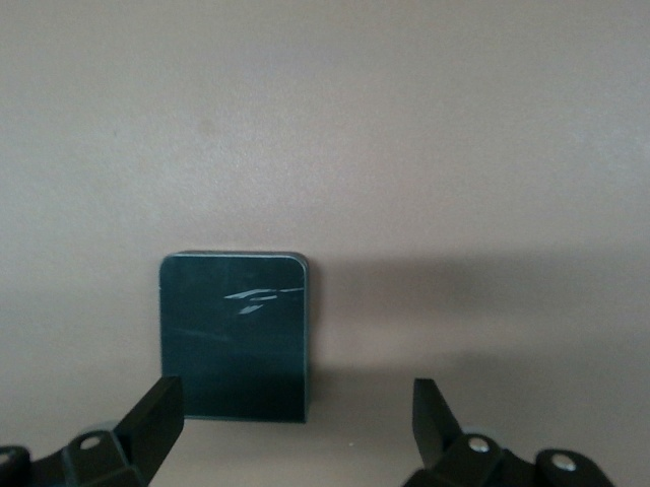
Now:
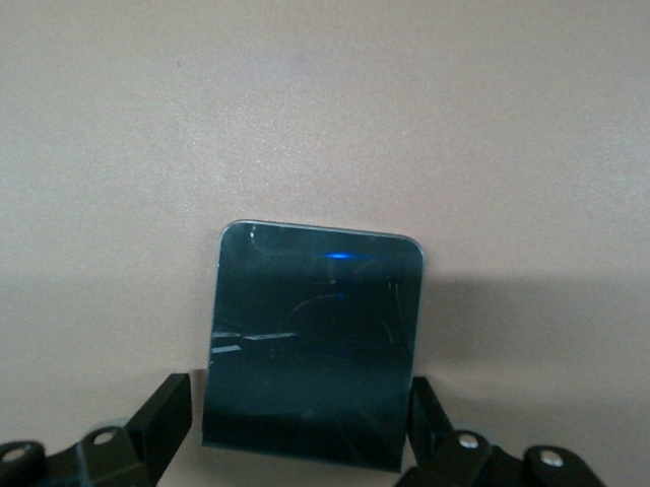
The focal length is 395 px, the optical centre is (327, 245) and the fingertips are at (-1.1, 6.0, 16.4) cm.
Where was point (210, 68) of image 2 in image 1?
[140, 134]
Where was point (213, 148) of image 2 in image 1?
[148, 196]
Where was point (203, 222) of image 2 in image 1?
[147, 252]
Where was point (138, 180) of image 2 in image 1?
[94, 223]
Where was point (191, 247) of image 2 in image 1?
[141, 271]
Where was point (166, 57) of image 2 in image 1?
[105, 128]
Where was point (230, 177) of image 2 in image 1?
[163, 216]
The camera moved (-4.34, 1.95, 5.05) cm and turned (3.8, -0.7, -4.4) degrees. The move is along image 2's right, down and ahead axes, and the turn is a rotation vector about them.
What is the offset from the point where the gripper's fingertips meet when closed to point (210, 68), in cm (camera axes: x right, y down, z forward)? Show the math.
In image 1: (140, 134)
Lens distortion: small
With the camera's turn undone = (140, 134) rotated by (-3.8, 0.7, 4.4) degrees = (157, 149)
Shift in y = 149 − 68 = 81 px
Pixels from centre = 149 − 245 = -96 px
Depth = (focal length × move down − pixels from centre × move ahead) / shift = (395 × 1.95 − (-96) × 5.05) / 81 = (770.25 − (-484.8)) / 81 = 1255.05 / 81 = 15.5 cm
Right of the camera = (x − centre x) × depth / focal length = (210 − 327) × 15.5 / 395 = -4.6 cm
Down from the camera = (y − centre y) × depth / focal length = (68 − 245) × 15.5 / 395 = -6.9 cm
Offset = (right, down, depth) − fingertips = (-4.6, -6.9, 15.5) − (-1.1, 6.0, 16.4) = (-3.5, -12.9, -0.9) cm
If I closed now, would that point be between the fingertips? no
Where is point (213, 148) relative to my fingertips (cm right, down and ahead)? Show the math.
In image 1: (148, 196)
Lens distortion: small
With the camera's turn undone = (148, 196) rotated by (-3.8, 0.7, 4.4) degrees = (158, 209)
Shift in y = 209 − 148 = 61 px
Pixels from centre = 209 − 245 = -36 px
Depth = (focal length × move down − pixels from centre × move ahead) / shift = (395 × 1.95 − (-36) × 5.05) / 61 = (770.25 − (-181.8)) / 61 = 952.05 / 61 = 15.6 cm
Right of the camera = (x − centre x) × depth / focal length = (213 − 327) × 15.6 / 395 = -4.5 cm
Down from the camera = (y − centre y) × depth / focal length = (148 − 245) × 15.6 / 395 = -3.8 cm
Offset = (right, down, depth) − fingertips = (-4.5, -3.8, 15.6) − (-1.1, 6.0, 16.4) = (-3.4, -9.8, -0.8) cm
If I closed now, would that point be between the fingertips? no
